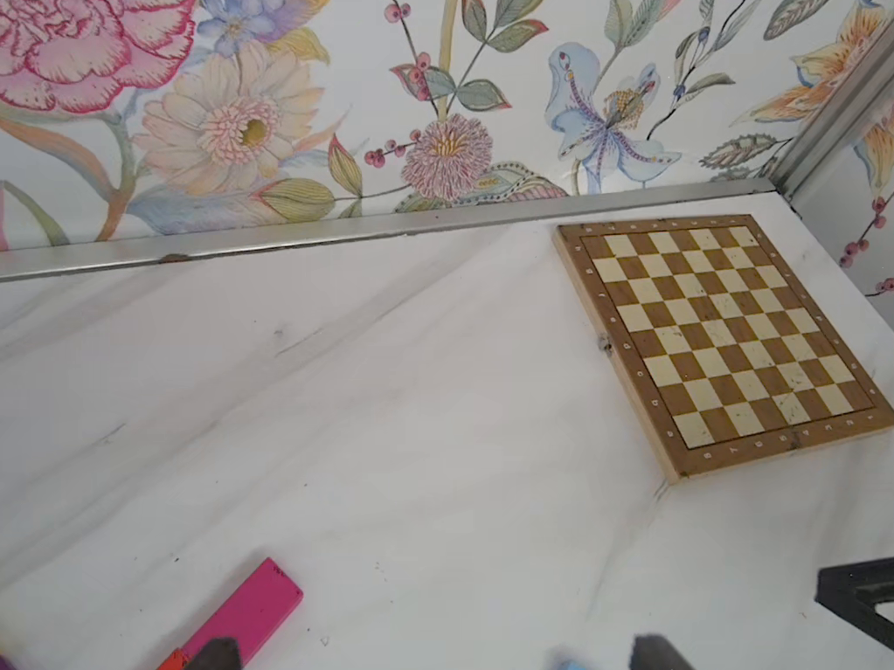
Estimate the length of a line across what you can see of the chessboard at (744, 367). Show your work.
Real span ≈ 23.5 cm
Opposite edges: (673, 219), (785, 452)
Span in the image = sqrt((785 - 673)^2 + (452 - 219)^2) = 259 px
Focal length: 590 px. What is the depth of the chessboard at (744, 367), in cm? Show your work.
Distance = focal length * real span / span in the image = 590 * 23.5 / 259 = 53.5 cm
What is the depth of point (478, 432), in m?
0.428
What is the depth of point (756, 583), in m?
0.411
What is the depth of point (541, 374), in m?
0.471
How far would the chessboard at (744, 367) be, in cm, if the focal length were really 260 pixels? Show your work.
Distance = focal length * real span / span in the image = 260 * 23.5 / 259 = 23.6 cm
